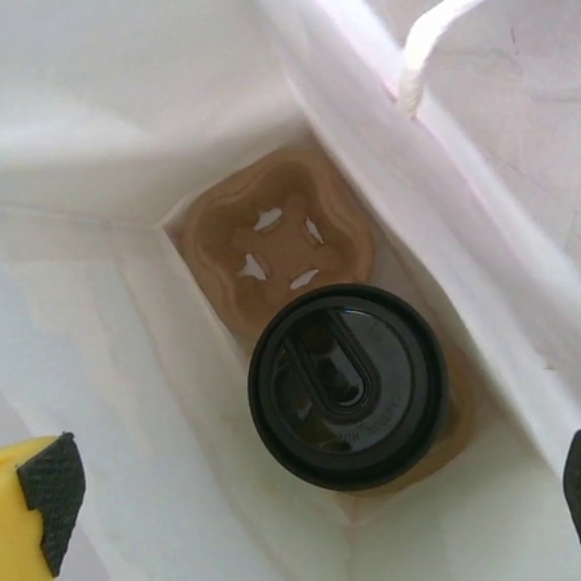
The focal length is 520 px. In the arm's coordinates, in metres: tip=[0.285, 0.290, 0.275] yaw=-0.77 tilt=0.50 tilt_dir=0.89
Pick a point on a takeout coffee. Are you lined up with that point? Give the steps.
Takeout coffee: at (347, 385)
Where the gripper would land: (336, 361)
Gap right in the picture ≈ 0.004 m
Gap up in the picture ≈ -0.010 m
Picture right, in the arm's axes = (cos(yaw), sin(yaw)) = (cos(-0.77), sin(-0.77)) = (0.718, -0.696)
Picture up, in the arm's axes = (-sin(yaw), cos(yaw)) = (0.696, 0.718)
Move = gap right · picture right + gap up · picture up = 0.004 · (0.718, -0.696) + (-0.010) · (0.696, 0.718) = (-0.004, -0.010) m
New position = tip + move = (0.285, 0.290) + (-0.004, -0.010) = (0.281, 0.280) m
Length of the move = √((-0.004)² + (-0.010)²) = 0.011 m
Lined up (within 0.02 m)? 0.011 < 0.02, so yes
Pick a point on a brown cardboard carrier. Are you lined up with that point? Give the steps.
Brown cardboard carrier: at (274, 230)
Where the gripper would land: (336, 361)
Gap right in the picture ≈ -0.043 m
Gap up in the picture ≈ 0.069 m
Picture right, in the arm's axes = (cos(yaw), sin(yaw)) = (cos(-0.77), sin(-0.77)) = (0.718, -0.696)
Picture up, in the arm's axes = (-sin(yaw), cos(yaw)) = (0.696, 0.718)
Move = gap right · picture right + gap up · picture up = -0.043 · (0.718, -0.696) + 0.069 · (0.696, 0.718) = (0.017, 0.079) m
New position = tip + move = (0.285, 0.290) + (0.017, 0.079) = (0.302, 0.369) m
Length of the move = √(0.017² + 0.079²) = 0.081 m
Lined up (within 0.02 m)? 0.081 ≥ 0.02, so no
